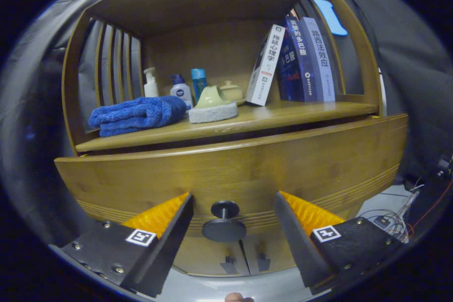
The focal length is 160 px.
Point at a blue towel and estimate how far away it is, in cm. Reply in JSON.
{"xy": [147, 112], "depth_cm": 23.4}
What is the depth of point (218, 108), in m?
0.217
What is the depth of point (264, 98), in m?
0.358
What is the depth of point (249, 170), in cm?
14.2
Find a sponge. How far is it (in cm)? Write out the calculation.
Location: (224, 111)
Edge pixels: (188, 116), (237, 109)
Apparent size = √((237 − 188)² + (116 − 109)²) = 49 px
Actual size ≈ 7.1 cm
Depth = focal length × actual size / apparent size = 160 × 7.1 / 49 = 23.2 cm
